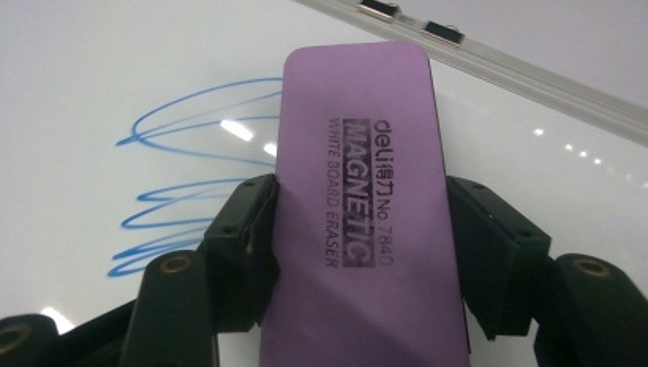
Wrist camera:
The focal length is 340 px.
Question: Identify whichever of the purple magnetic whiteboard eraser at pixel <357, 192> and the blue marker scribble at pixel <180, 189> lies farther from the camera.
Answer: the blue marker scribble

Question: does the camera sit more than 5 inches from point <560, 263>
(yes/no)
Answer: no

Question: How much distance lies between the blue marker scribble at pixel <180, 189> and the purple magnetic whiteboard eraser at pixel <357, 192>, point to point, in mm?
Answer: 79 millimeters

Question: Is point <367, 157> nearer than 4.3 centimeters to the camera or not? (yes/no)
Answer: no

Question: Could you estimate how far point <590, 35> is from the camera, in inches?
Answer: 6.8 inches

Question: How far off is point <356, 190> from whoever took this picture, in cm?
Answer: 8.7 centimeters

